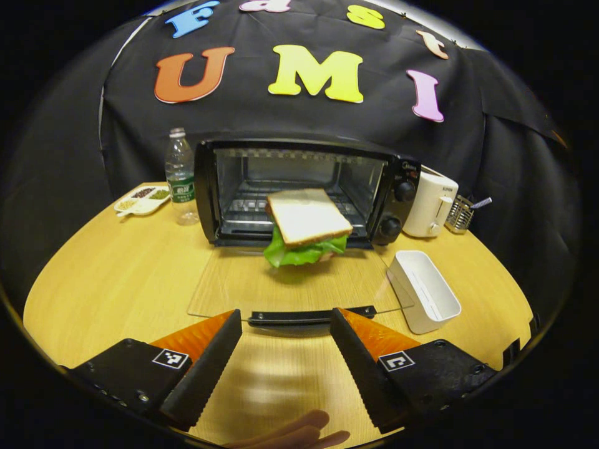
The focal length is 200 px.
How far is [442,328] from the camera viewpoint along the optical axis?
7.38 inches

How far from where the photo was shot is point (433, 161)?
644mm

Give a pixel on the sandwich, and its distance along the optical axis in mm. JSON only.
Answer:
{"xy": [306, 227], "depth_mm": 246}

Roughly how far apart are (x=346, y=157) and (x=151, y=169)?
685 mm

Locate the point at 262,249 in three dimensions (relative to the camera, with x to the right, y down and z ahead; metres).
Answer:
(-0.059, 0.045, 0.313)

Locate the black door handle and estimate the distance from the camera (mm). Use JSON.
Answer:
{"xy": [311, 316], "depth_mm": 184}

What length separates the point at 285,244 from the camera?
233mm

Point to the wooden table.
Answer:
[113,287]

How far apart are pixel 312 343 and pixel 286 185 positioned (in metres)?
0.36

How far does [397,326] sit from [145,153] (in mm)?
863

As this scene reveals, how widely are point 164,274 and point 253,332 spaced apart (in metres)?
0.16

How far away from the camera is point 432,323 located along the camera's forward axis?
0.545 feet

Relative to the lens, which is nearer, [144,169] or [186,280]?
[186,280]

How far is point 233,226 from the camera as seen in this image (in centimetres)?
29.1

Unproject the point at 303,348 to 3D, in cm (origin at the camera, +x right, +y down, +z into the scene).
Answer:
(0.6, 15.0, 17.4)

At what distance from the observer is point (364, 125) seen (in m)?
0.59

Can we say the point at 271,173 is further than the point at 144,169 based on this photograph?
No

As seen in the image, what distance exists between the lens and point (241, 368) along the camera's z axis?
0.14 metres

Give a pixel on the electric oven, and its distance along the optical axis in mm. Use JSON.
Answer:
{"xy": [300, 182], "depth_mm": 457}

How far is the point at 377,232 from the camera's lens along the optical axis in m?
0.31

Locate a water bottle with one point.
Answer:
(180, 174)

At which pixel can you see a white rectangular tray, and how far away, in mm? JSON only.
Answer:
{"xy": [425, 290], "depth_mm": 242}
